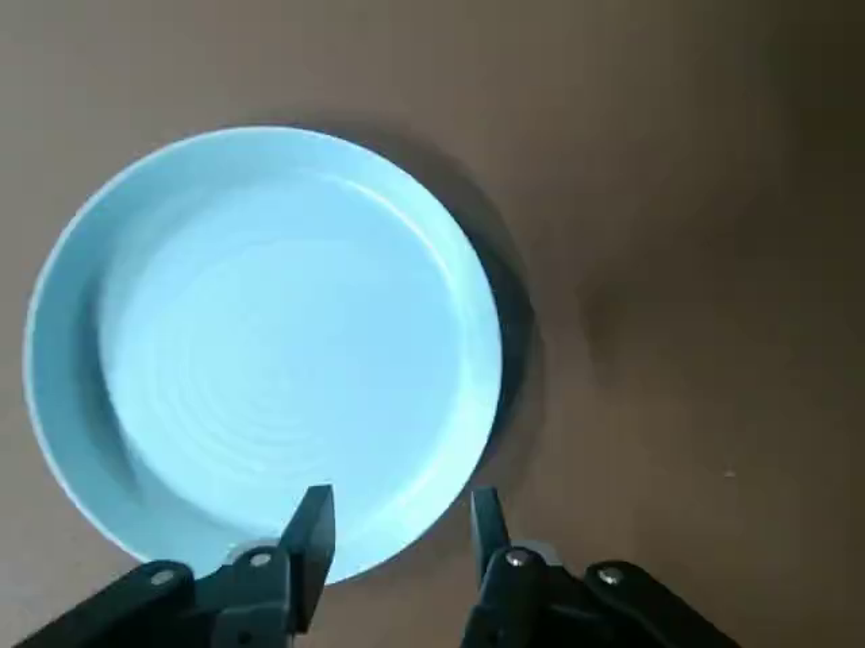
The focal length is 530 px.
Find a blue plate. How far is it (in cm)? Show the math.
Pixel: (264, 351)
Edges: (25, 334), (502, 369)
Size in pixels = √((502 - 25)² + (369 - 334)²) = 478 px
Actual size ≈ 18.8 cm
Depth = focal length · actual size / size in pixels = 530 · 18.8 / 478 = 20.8 cm
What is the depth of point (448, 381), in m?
0.230
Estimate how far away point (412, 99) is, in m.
0.229
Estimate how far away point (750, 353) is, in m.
0.240
